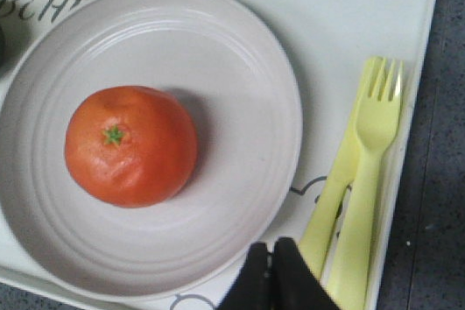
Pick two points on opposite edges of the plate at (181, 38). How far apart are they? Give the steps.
True size ≈ 19.6 cm
Edges: (23, 246), (273, 34)
Apparent size = √((273 - 23)² + (246 - 34)²) = 328 px
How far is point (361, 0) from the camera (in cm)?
27.7
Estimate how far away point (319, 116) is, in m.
0.267
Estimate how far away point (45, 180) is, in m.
0.284
